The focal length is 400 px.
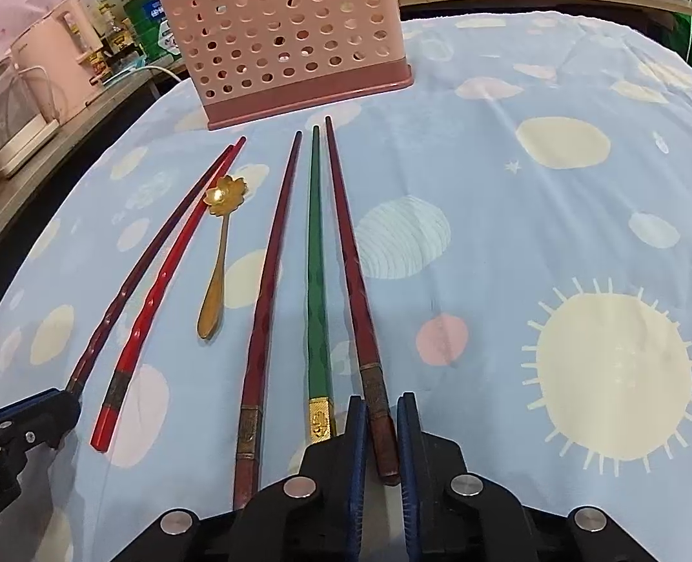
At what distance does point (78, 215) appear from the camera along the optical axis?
0.319 metres

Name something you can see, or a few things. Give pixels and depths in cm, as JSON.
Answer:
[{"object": "maroon chopstick", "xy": [268, 297], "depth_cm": 17.0}, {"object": "green chopstick", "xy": [315, 263], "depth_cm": 17.6}]

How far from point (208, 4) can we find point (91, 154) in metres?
0.446

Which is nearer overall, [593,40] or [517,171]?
[517,171]

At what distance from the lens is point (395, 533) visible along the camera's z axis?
9.7cm

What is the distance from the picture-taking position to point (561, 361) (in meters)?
0.116

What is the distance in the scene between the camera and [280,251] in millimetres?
190

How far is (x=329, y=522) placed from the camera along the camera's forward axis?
0.069 m

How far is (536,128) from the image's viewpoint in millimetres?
202

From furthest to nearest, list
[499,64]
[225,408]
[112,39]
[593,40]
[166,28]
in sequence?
[112,39], [166,28], [593,40], [499,64], [225,408]

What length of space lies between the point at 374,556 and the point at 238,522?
53 millimetres

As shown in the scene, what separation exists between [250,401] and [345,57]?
260mm

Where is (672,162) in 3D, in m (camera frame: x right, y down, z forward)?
(0.176, -0.071, 0.159)

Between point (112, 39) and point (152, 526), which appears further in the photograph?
point (112, 39)

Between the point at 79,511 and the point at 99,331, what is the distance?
102mm

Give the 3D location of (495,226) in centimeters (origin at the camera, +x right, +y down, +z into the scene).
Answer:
(6.3, -2.4, 16.2)

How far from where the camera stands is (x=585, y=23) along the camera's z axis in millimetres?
363

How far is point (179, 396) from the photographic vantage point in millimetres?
151
